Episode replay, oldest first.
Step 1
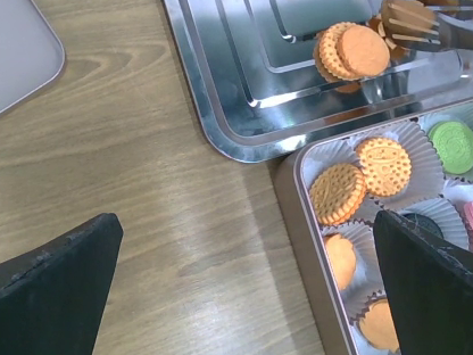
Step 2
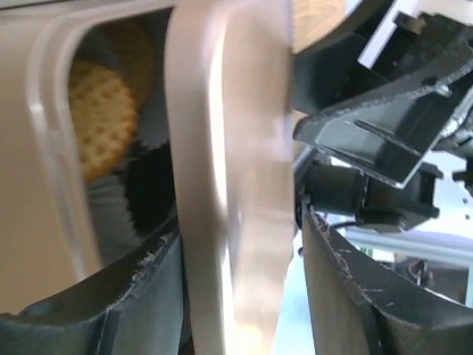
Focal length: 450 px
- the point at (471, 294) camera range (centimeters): 103.2
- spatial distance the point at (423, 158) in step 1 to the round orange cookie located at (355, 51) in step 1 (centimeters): 10.1
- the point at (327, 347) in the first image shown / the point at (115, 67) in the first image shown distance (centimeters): 26.1
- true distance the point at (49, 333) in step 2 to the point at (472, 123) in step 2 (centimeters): 31.9
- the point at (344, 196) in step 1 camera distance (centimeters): 30.8
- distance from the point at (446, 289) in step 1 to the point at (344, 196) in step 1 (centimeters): 21.5
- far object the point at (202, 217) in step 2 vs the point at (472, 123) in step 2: point at (472, 123) in step 2
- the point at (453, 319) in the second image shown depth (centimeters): 6.0
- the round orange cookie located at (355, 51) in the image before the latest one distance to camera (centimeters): 34.6
